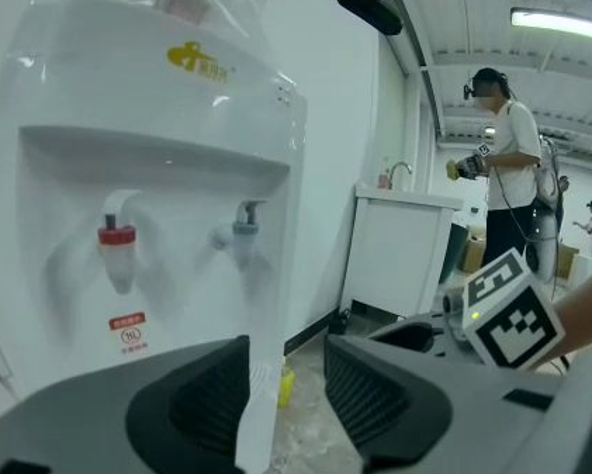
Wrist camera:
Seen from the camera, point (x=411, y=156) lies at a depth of 239.4 cm.
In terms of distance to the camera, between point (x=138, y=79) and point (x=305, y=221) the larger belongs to point (x=305, y=221).
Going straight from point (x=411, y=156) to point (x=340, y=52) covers 207.3 cm.
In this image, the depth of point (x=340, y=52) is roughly 74.8 cm.
